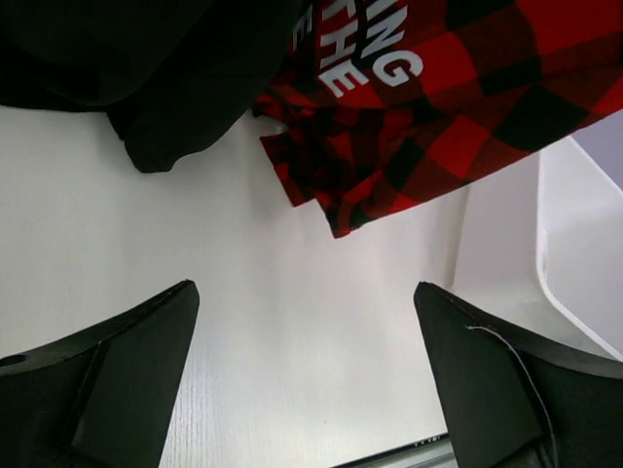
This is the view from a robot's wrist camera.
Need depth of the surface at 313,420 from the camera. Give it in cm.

42 cm

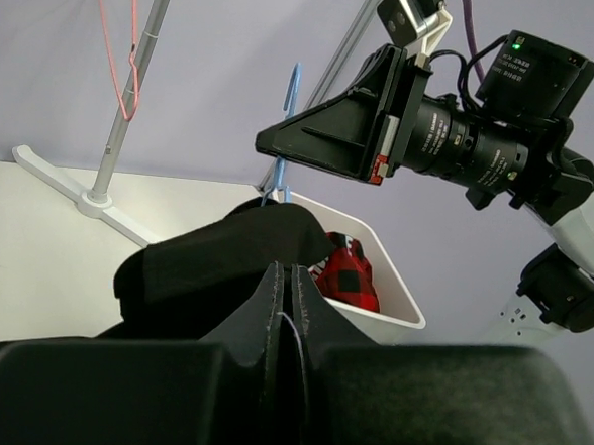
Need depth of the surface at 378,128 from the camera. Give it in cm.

28 cm

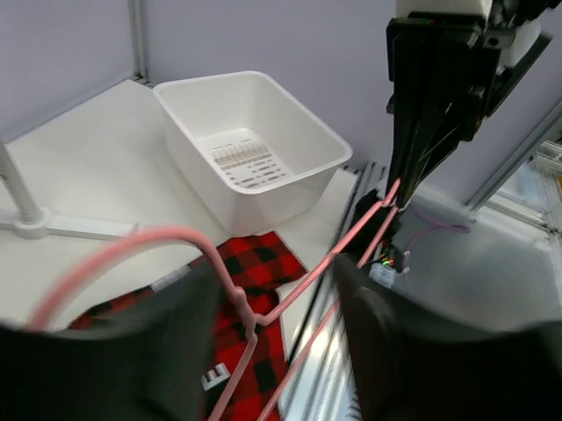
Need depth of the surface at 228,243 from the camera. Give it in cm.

63 cm

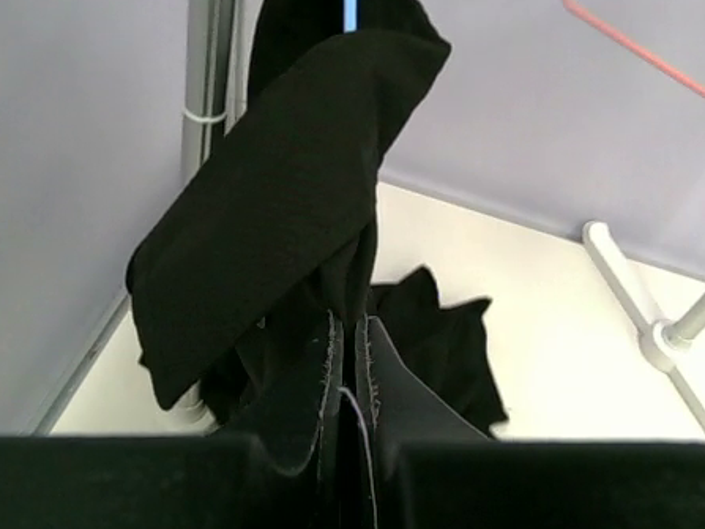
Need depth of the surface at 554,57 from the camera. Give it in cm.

66 cm

